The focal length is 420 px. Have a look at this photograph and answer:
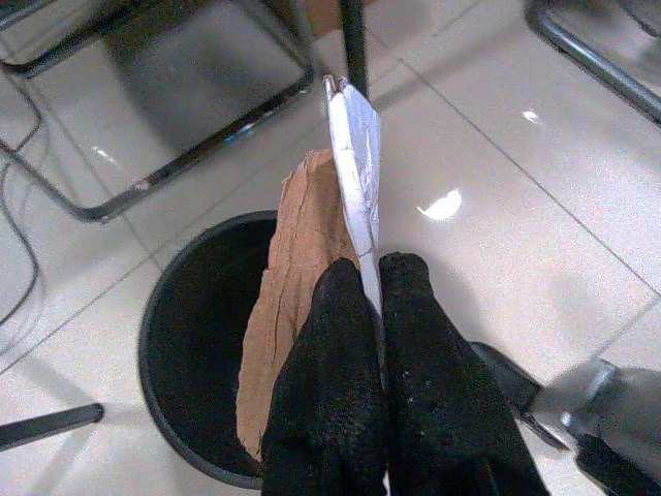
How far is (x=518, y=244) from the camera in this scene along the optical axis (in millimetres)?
658

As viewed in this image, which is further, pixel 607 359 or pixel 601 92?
pixel 601 92

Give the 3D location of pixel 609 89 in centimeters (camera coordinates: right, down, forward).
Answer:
(46.7, -26.8, 70.6)

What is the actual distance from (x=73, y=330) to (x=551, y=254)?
77.6 cm

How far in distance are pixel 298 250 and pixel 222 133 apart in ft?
2.224

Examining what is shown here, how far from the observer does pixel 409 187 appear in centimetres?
69.5

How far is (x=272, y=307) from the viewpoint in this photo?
125 mm

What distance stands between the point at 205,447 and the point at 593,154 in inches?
27.77

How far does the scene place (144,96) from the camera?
80.1 cm

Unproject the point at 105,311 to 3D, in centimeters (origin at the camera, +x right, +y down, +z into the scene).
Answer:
(-37.6, 10.5, 69.4)

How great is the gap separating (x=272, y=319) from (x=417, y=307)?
2.42 inches

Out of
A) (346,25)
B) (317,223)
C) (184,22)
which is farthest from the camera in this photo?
(184,22)

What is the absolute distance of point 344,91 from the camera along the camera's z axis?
0.279 ft

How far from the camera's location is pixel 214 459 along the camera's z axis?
38.6 centimetres

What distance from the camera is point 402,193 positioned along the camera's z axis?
693mm

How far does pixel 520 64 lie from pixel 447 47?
0.130m

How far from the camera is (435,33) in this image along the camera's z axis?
76.5cm

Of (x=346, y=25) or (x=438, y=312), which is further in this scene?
(x=346, y=25)

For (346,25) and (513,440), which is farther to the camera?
(346,25)

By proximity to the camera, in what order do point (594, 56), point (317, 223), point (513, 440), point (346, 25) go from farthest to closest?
1. point (594, 56)
2. point (346, 25)
3. point (317, 223)
4. point (513, 440)

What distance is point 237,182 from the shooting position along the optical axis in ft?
2.386

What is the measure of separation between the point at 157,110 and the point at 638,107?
2.759 feet

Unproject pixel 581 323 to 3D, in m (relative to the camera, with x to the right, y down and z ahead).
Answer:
(0.369, 0.112, 0.621)
